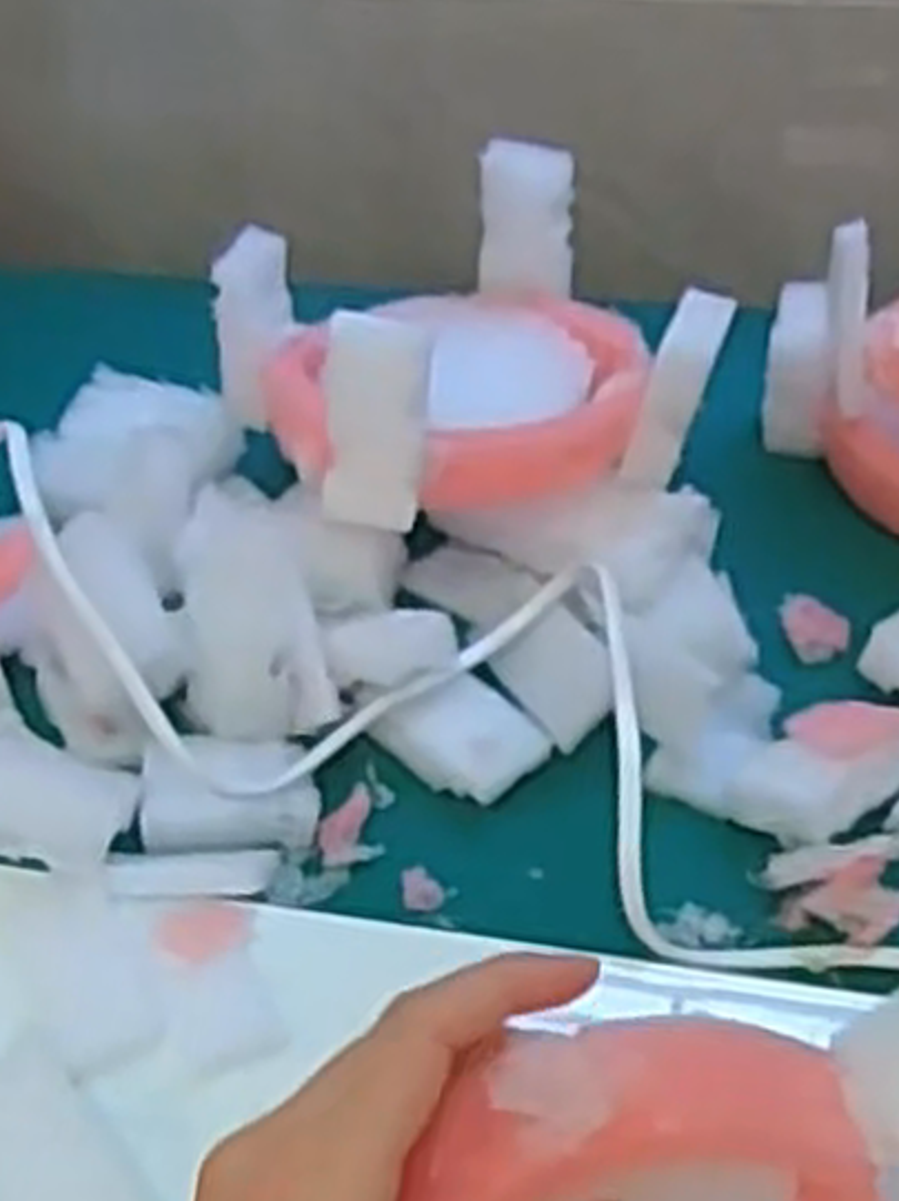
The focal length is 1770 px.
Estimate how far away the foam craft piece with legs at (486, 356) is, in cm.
51.7
